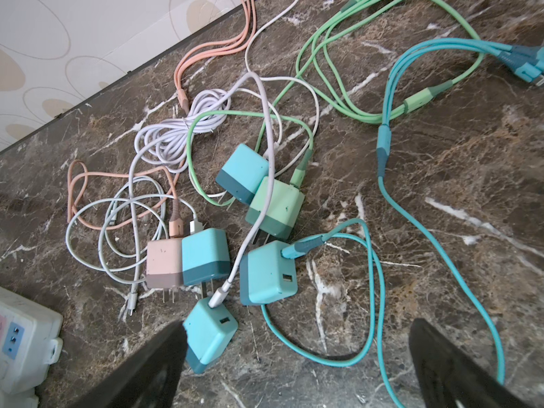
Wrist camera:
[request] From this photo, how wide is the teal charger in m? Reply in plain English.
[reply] That'd be about 0.044 m.
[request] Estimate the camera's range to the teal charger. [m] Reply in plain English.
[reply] I'd estimate 0.197 m.
